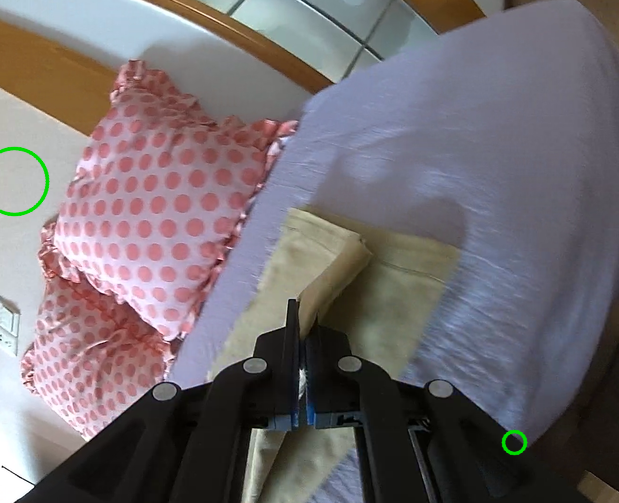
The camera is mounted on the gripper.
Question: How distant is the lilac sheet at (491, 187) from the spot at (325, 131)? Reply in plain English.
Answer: About 251 mm, straight-line.

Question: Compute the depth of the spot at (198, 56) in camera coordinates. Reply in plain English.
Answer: Around 534 mm.

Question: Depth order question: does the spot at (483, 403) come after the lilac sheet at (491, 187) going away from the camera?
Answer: Nope

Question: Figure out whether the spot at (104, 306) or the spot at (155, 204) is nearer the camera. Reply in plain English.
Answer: The spot at (155, 204) is the nearer one.

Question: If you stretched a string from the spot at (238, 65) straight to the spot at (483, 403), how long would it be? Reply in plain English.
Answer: Somewhere around 741 mm.

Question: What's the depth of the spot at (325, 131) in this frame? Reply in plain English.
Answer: Depth: 327 mm.

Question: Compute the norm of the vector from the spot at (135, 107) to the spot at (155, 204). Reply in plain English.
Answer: Approximately 210 mm.

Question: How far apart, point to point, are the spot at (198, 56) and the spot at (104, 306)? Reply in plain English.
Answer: approx 624 mm

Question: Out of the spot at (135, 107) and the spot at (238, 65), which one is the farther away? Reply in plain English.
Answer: The spot at (238, 65) is further away.

